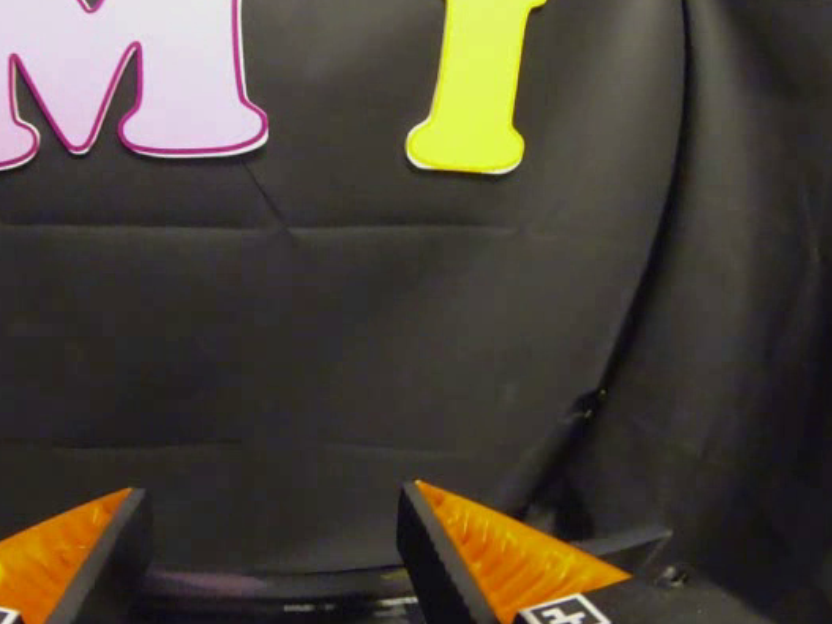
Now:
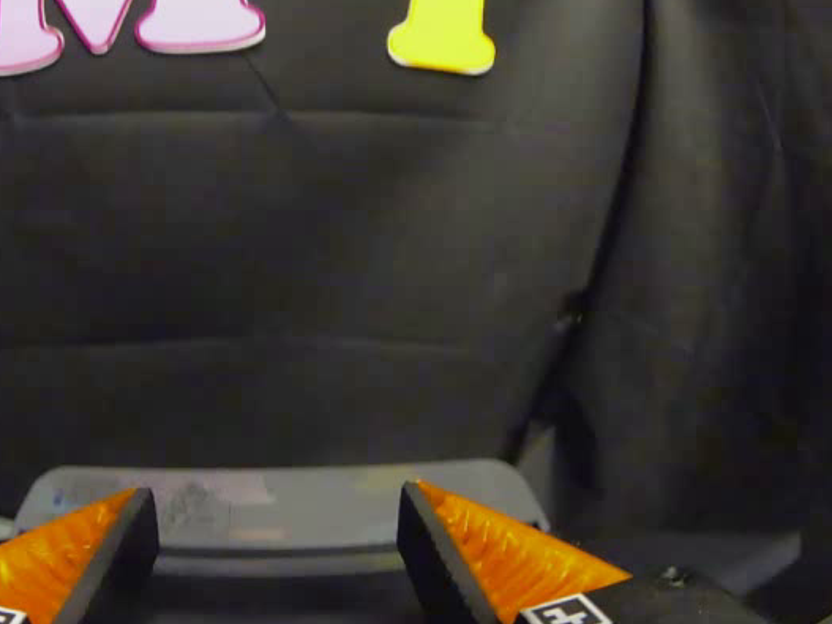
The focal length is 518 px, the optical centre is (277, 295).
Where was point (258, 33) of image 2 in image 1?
[259, 137]
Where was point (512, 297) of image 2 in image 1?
[519, 402]
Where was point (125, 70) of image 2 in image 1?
[108, 175]
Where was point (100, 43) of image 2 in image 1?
[79, 142]
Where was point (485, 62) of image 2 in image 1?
[512, 161]
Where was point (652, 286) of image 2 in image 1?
[665, 392]
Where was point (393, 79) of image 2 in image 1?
[410, 185]
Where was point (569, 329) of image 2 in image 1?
[577, 423]
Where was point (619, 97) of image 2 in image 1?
[648, 188]
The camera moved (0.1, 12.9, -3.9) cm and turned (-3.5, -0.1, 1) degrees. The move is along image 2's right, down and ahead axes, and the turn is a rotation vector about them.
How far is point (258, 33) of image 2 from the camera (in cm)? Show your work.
In image 1: (259, 137)
Lens distortion: too large to triangulate
Depth by eye ≈ 53.4 cm
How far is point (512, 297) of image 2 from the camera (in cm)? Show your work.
In image 1: (519, 402)
Lens distortion: too large to triangulate
Depth by eye ≈ 74.7 cm
